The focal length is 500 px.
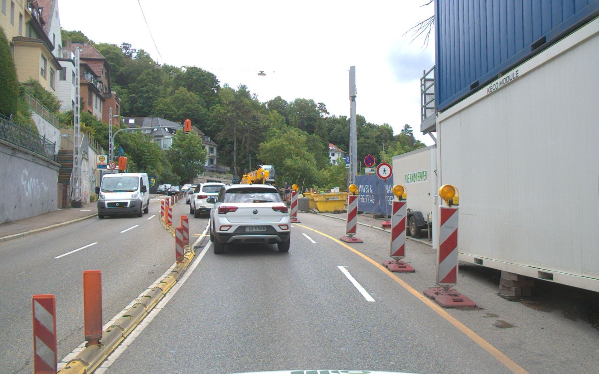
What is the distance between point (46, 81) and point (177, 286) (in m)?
45.6

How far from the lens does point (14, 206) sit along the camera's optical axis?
20.2 metres

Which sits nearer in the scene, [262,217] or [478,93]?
[478,93]

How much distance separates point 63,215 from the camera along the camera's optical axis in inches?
973

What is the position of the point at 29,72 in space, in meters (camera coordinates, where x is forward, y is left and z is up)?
(43.77, 23.88, 9.26)

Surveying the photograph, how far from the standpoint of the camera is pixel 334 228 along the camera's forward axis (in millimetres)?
18164

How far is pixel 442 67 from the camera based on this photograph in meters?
10.3

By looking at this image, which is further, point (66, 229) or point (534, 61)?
point (66, 229)

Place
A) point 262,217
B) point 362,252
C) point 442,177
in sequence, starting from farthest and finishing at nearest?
point 362,252 > point 262,217 > point 442,177

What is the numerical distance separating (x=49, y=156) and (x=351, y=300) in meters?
23.5

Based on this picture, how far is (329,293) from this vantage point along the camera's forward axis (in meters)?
7.25

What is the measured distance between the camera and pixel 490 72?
7.86m

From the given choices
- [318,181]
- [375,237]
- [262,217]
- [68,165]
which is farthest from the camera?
[318,181]

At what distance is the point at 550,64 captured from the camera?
6.27m

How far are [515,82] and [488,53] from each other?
3.51 feet

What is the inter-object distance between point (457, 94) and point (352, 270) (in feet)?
12.1

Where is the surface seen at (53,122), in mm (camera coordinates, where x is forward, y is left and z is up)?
(34253, 17052, 3962)

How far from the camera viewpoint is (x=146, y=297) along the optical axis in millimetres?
6474

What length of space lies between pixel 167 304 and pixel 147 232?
11.2 meters

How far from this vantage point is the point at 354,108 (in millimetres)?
33644

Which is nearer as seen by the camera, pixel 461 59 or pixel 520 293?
pixel 520 293

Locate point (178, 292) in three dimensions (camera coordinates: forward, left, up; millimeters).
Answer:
(7353, 1839, -1509)

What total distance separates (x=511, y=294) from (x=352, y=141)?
26668 mm
